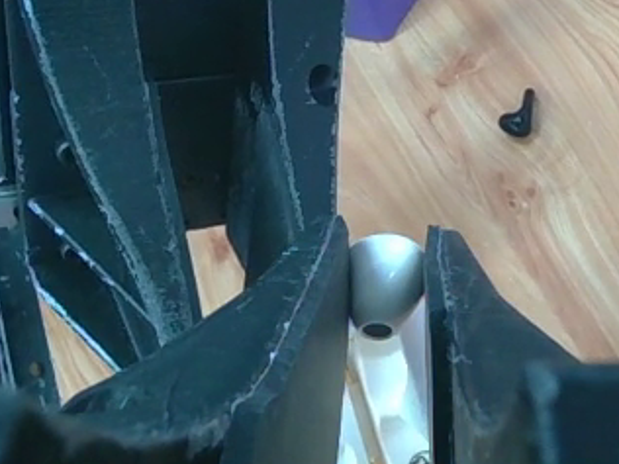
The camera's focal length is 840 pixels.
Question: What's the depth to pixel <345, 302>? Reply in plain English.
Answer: About 13.4 centimeters from the camera.

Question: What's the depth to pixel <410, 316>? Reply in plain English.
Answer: About 14.4 centimeters from the camera.

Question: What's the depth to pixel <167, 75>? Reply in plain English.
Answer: About 19.6 centimeters from the camera.

